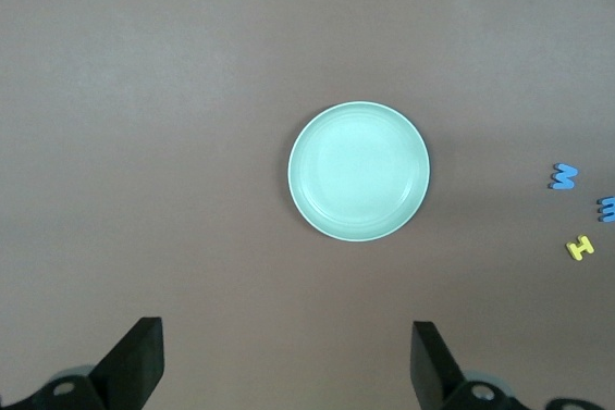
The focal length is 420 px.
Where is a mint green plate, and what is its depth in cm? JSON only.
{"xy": [358, 172], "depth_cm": 61.4}
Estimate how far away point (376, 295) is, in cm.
65.4
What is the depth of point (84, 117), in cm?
59.1
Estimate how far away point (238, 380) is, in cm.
67.4
